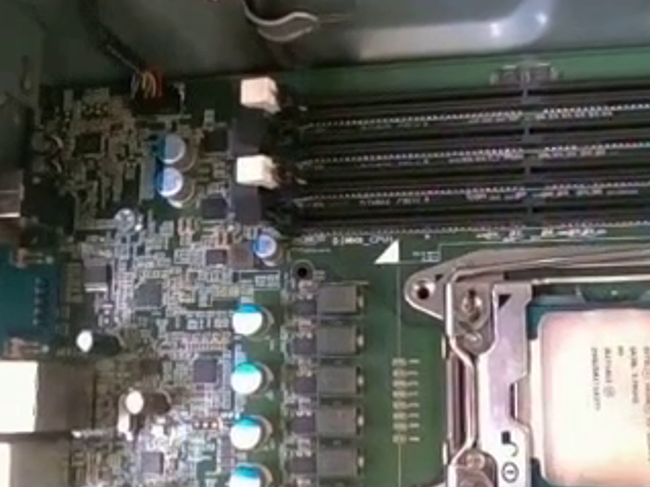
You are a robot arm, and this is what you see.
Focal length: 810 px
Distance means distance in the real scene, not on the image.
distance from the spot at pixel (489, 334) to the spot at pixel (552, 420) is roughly 2.6 cm
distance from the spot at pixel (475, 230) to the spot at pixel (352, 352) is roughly 4.4 cm
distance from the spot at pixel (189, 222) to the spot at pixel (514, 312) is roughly 9.1 cm
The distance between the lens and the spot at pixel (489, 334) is 19.5 cm.
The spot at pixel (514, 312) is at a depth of 19.4 cm.
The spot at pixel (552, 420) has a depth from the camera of 18.6 cm.
